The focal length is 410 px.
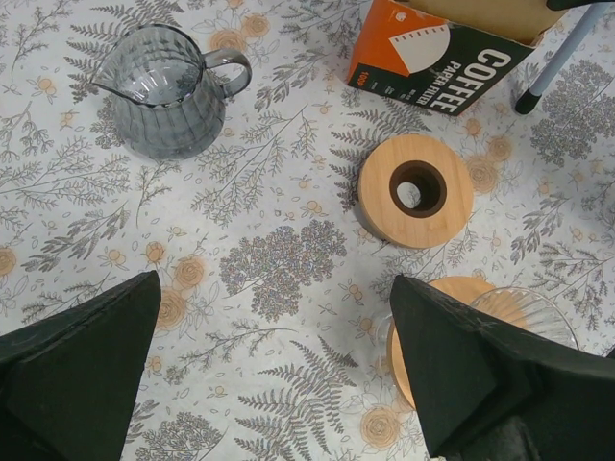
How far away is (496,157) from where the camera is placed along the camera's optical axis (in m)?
0.483

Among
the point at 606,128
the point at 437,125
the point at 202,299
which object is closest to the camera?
the point at 202,299

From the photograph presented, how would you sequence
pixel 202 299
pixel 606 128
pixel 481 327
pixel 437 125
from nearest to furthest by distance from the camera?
pixel 481 327 → pixel 202 299 → pixel 437 125 → pixel 606 128

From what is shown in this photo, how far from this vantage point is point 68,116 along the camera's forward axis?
1.330 feet

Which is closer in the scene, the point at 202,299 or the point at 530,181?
the point at 202,299

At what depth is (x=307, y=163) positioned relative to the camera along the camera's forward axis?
0.441 metres

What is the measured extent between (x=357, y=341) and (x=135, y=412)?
0.723 ft

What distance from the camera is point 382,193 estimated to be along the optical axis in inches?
16.61

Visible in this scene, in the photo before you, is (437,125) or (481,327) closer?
(481,327)

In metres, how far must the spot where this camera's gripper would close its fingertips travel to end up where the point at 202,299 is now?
0.267

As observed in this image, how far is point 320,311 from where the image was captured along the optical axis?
0.414 metres

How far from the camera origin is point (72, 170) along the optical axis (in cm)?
39.6

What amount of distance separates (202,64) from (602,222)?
1.536ft

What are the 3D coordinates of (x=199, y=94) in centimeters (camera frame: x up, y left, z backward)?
(11.8, 9.4, -35.4)

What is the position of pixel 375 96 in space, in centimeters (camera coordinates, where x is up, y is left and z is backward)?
(15.0, -7.5, -47.0)

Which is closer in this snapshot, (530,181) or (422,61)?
(422,61)

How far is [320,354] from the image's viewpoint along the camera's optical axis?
0.406m

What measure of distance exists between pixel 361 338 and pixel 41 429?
0.365m

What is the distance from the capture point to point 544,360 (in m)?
0.074

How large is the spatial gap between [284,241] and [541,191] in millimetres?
301

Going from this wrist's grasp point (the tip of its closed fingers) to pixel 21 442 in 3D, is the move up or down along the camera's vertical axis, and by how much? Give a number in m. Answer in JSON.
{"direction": "down", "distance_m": 0.017}

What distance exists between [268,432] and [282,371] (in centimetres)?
5.7

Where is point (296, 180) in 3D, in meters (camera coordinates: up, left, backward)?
(0.053, 0.012, -0.436)

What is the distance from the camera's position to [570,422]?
62mm

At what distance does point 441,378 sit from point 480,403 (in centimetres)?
2.2

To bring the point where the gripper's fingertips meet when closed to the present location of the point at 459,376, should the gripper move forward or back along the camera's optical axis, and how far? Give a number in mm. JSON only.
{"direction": "back", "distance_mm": 51}

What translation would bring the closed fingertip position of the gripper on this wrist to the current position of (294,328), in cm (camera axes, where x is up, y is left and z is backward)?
(-7.7, 0.2, -25.8)
